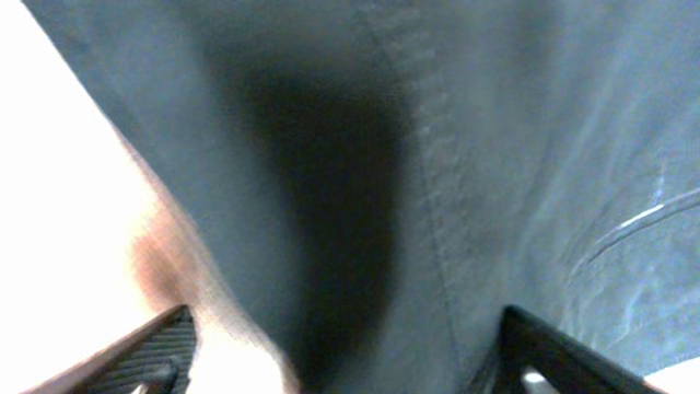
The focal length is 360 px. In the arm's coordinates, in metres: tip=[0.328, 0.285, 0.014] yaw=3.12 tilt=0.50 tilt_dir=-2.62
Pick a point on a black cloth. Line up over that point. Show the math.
Black cloth: pixel (423, 158)
Going straight down, the gripper lands at: (310, 278)
Error right in the picture ≈ 0.045 m
Error up in the picture ≈ 0.040 m
Picture right, in the arm's axes = (cos(yaw), sin(yaw)) = (cos(3.12), sin(3.12)) = (-1.000, 0.022)
Picture up, in the arm's axes = (-sin(yaw), cos(yaw)) = (-0.022, -1.000)
Move = error right · picture right + error up · picture up = 0.045 · (-1.000, 0.022) + 0.040 · (-0.022, -1.000) = (-0.046, -0.039) m
Target = tip + move = (0.328, 0.285) + (-0.046, -0.039) = (0.282, 0.246) m
Length of the move = √((-0.046)² + (-0.039)²) = 0.060 m
Already lined up (within 0.02 m)? 0.060 ≥ 0.02, so no
